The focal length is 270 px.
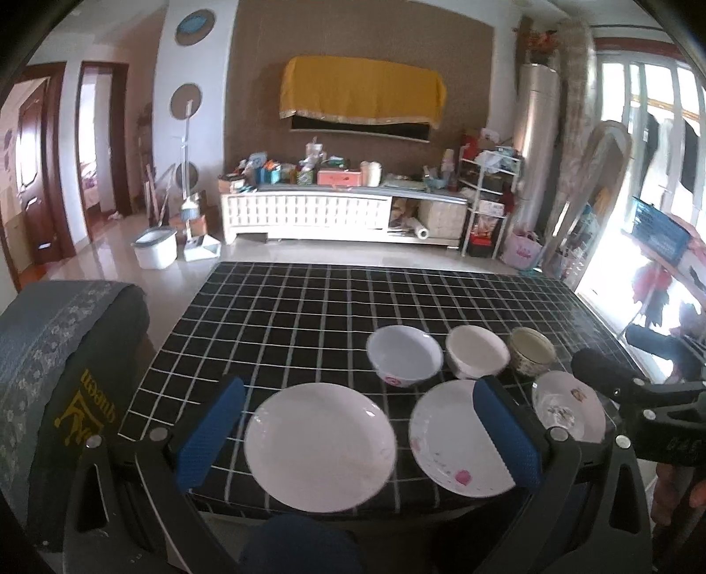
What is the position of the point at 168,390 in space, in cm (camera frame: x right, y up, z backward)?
(-30.1, -15.0, -33.5)

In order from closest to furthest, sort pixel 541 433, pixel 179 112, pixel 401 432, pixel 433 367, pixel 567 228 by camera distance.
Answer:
pixel 541 433
pixel 401 432
pixel 433 367
pixel 179 112
pixel 567 228

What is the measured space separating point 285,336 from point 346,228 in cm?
147.2

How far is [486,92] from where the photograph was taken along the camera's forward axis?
5.218ft

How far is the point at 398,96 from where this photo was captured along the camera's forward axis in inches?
61.79

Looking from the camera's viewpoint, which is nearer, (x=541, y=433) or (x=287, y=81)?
(x=541, y=433)

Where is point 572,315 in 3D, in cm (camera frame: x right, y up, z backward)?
(65.3, -5.6, -62.6)

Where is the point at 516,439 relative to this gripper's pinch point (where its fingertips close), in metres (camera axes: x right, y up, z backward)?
(0.054, -0.013, 0.060)

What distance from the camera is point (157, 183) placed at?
65.88 inches

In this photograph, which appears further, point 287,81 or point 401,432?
point 287,81

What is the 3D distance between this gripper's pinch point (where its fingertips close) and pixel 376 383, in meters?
0.301

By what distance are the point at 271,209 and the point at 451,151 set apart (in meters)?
1.487

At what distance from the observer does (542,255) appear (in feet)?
6.309

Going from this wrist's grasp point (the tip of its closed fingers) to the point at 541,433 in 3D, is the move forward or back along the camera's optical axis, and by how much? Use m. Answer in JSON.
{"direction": "back", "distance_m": 0.066}

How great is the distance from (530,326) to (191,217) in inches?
74.63

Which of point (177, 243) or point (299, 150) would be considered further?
point (299, 150)

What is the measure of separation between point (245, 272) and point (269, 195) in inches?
46.78

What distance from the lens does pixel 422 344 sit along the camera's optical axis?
1.428ft

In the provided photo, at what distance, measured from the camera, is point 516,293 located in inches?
27.43

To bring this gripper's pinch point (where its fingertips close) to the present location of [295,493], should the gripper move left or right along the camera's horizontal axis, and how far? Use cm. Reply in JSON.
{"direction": "left", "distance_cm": 6.8}

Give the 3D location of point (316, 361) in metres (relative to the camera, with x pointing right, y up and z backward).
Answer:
(-0.069, -0.107, -0.439)

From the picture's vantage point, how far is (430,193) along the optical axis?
178.0 cm

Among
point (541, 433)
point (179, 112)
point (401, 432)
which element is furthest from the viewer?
point (179, 112)

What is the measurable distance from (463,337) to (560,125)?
2.314 meters

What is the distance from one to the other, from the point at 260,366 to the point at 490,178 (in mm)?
1936

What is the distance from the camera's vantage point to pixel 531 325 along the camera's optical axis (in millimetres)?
575

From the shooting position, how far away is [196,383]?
1.186ft
